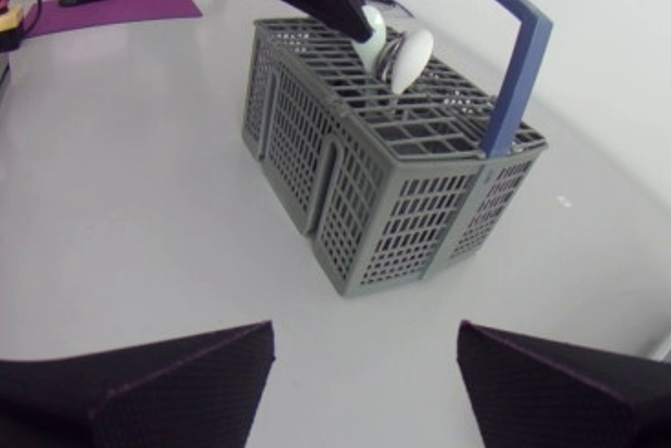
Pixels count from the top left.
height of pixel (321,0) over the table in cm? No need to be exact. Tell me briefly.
Relative to the table, the height of pixel (321,0) is 17 cm.

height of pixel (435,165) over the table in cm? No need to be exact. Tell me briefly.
Relative to the table, the height of pixel (435,165) is 11 cm.

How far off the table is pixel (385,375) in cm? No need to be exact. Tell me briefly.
Pixel (385,375) is 0 cm above the table.

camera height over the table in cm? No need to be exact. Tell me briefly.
The lens's height over the table is 23 cm.

